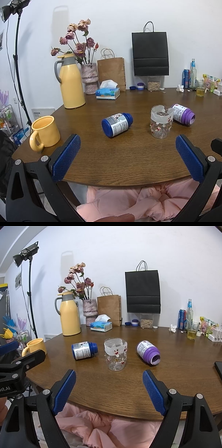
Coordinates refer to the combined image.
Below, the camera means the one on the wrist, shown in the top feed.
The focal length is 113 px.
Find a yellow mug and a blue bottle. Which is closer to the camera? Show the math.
Yellow mug: pixel (43, 133), depth ≈ 27.1 cm
Blue bottle: pixel (117, 124), depth ≈ 33.5 cm
Depths: 27.1 < 33.5
Answer: yellow mug
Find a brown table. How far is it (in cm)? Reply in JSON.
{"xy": [128, 159], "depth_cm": 26.2}
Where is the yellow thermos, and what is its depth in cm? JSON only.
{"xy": [72, 82], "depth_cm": 55.2}
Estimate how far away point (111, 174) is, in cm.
21.7
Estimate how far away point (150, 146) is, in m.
0.30
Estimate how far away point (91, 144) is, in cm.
31.8
